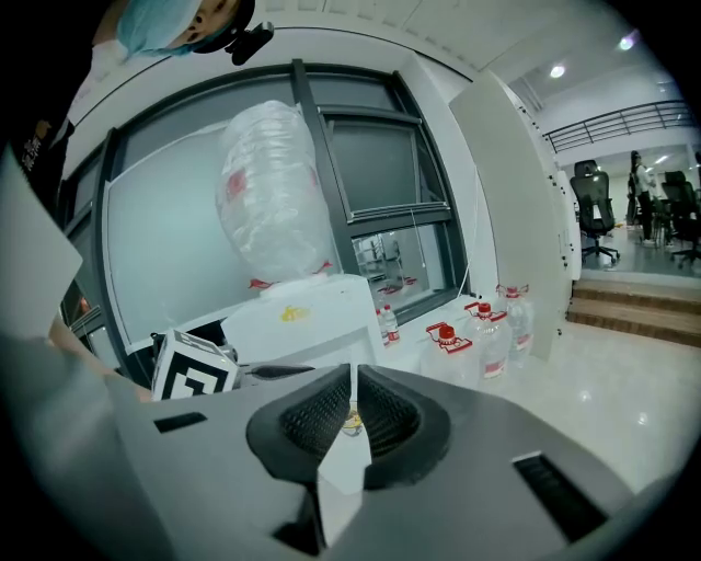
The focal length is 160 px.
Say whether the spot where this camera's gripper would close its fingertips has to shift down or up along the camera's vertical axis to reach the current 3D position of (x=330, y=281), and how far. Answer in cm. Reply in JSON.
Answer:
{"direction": "up", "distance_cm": 5.1}

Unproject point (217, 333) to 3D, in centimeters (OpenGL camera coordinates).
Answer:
(-85.8, -33.8, -84.9)

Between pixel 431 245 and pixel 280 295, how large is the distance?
150.0 cm

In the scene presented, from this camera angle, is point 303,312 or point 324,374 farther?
point 303,312

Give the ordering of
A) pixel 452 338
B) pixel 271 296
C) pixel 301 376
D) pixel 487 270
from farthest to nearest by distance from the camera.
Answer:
pixel 487 270, pixel 452 338, pixel 271 296, pixel 301 376

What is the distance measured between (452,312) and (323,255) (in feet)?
3.349

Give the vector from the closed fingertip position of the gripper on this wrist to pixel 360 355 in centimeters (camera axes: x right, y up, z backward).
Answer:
(2.6, -12.4, -26.3)

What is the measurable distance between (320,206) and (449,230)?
1.295 meters

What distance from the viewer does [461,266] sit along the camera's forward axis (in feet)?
4.125

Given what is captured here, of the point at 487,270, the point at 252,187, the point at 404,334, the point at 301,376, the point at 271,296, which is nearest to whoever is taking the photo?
the point at 301,376

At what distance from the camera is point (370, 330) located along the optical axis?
1.148ft

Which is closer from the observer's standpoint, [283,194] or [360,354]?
[283,194]

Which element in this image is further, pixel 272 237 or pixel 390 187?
pixel 390 187

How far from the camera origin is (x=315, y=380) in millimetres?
84

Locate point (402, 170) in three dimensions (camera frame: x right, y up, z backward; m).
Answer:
(0.410, 0.911, -1.192)

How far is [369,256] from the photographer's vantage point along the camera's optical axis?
1356mm

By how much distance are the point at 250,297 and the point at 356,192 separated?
954mm

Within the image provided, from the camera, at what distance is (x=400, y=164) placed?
3.860ft

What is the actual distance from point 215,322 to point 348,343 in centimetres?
94.3

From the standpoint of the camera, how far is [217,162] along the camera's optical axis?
0.304m

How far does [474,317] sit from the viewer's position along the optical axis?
2.462ft

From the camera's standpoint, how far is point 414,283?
1.653m

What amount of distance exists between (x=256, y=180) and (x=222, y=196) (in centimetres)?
10.2

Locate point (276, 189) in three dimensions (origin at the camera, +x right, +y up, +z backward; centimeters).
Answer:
(-14.8, 17.7, -28.0)

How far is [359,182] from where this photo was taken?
1.056 meters

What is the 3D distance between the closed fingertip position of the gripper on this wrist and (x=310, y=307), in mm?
210

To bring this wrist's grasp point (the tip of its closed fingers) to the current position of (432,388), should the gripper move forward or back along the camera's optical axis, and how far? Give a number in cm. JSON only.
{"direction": "back", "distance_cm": 3.7}
